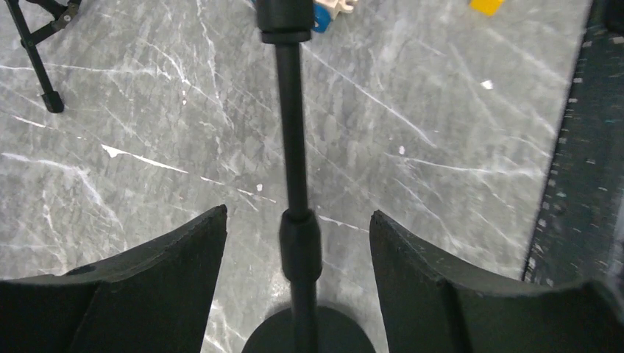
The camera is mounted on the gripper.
Query: What's the camera's distance to the black round-based stand at <343, 337> in inches? A rough figure will do. Return JSON.
Result: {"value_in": 11}
Query: am i left of the black round-based stand at <343, 337>
Return JSON.
Result: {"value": true}
